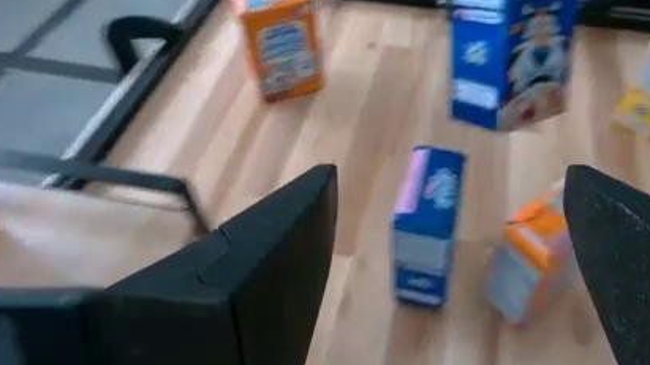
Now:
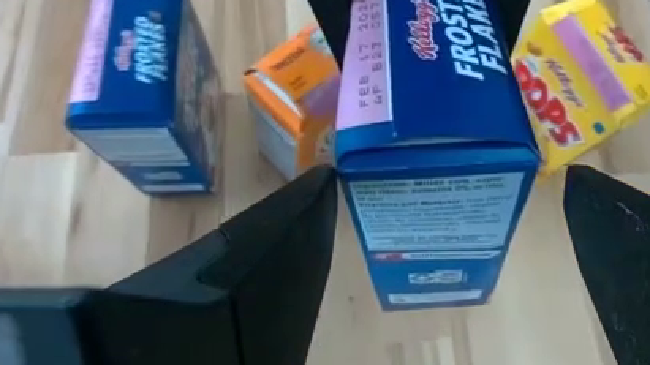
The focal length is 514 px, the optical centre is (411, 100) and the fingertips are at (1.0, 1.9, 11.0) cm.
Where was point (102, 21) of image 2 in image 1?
[419, 167]
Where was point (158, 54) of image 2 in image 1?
[449, 193]
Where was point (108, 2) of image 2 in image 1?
[425, 156]
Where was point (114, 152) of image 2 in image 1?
[402, 253]
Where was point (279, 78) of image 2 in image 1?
[531, 227]
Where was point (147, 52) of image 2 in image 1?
[442, 191]
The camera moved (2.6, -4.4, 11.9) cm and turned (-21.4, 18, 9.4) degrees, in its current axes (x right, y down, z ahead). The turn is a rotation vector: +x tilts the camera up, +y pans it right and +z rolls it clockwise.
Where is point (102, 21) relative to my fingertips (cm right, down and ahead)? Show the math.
In image 1: (419, 167)
Lens distortion: small
Without the rotation = (419, 167) rotated by (21.4, -18, -9.4) degrees = (245, -18)
Disparity in x = 245 - 102 = 143 px
Pixels from centre = 245 - 411 = -166 px
Depth = (focal length * move right - pixels from centre * move ahead) / disparity = (514 * 2.6 - (-166) * 11.9) / 143 = (1336.4 - (-1975.4)) / 143 = 3311.8 / 143 = 23.2 cm
Right of the camera ≈ -14.1 cm
Down from the camera ≈ -3.6 cm
From the fingertips = (right, down, depth) - fingertips = (-14.1, -3.6, 23.2) - (1.0, 1.9, 11.0) = (-15.1, -5.5, 12.2) cm
Would the fingertips close on that exact spot? no
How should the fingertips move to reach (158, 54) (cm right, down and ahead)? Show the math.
In image 1: (449, 193)
Lens distortion: small
Without the rotation = (449, 193) rotated by (21.4, -18, -9.4) degrees = (283, 4)
Disparity in x = 283 - 158 = 125 px
Pixels from centre = 283 - 411 = -128 px
Depth = (focal length * move right - pixels from centre * move ahead) / disparity = (514 * 2.6 - (-128) * 11.9) / 125 = (1336.4 - (-1523.2)) / 125 = 2859.6 / 125 = 22.9 cm
Right of the camera = (x - centre x) * depth / focal length = (158 - 411) * 22.9 / 514 = -11.3 cm
Down from the camera = (y - centre y) * depth / focal length = (54 - 100) * 22.9 / 514 = -2.0 cm
From the fingertips = (right, down, depth) - fingertips = (-11.3, -2.0, 22.9) - (1.0, 1.9, 11.0) = (-12.3, -3.9, 11.9) cm
Would the fingertips close on that exact spot? no
